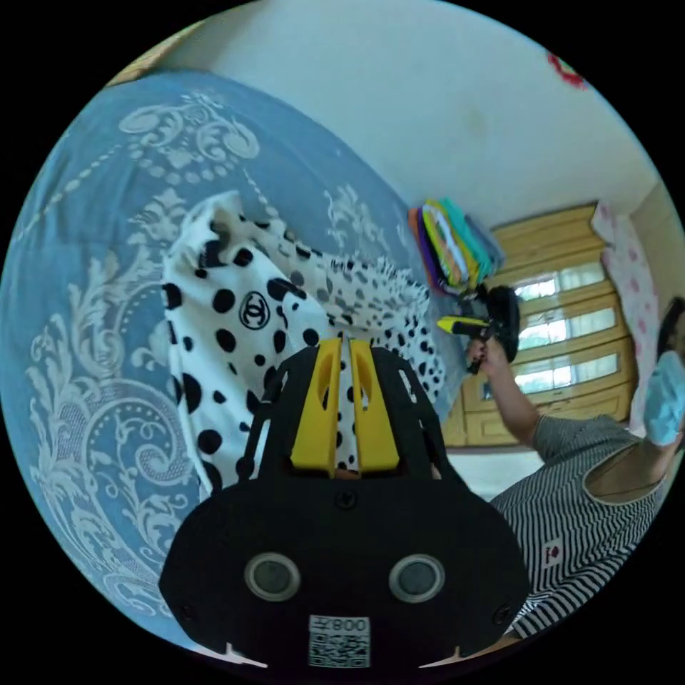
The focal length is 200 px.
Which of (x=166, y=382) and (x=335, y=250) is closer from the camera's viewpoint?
(x=166, y=382)

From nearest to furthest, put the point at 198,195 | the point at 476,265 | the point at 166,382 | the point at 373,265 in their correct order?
the point at 166,382, the point at 198,195, the point at 373,265, the point at 476,265

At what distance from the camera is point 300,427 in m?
0.072

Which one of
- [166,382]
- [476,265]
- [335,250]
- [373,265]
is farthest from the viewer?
[476,265]

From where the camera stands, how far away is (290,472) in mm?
61

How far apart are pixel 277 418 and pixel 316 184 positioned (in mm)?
464

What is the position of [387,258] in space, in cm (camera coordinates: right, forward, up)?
(12.3, 54.5, 26.1)

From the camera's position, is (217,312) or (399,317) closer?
(217,312)

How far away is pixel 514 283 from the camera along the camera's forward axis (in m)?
1.340

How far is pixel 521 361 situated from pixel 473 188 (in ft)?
4.914

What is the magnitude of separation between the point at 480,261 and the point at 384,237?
1.589 feet

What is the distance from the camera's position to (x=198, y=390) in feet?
0.456

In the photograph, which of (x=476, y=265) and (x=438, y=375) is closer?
(x=438, y=375)

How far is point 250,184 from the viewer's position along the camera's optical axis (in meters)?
0.220

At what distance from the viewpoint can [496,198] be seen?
91.8 centimetres

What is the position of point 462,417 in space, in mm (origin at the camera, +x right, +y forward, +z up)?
(1248, 1847, -739)

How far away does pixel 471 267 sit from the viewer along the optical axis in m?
0.742

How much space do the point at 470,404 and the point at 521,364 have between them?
66.0cm

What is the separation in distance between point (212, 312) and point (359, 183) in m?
0.634

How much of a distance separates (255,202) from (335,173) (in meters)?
0.330

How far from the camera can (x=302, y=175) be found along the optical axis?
0.312m

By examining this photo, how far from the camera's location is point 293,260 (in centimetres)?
25.5

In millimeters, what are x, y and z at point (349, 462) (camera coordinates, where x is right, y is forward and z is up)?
(6, 259, -162)
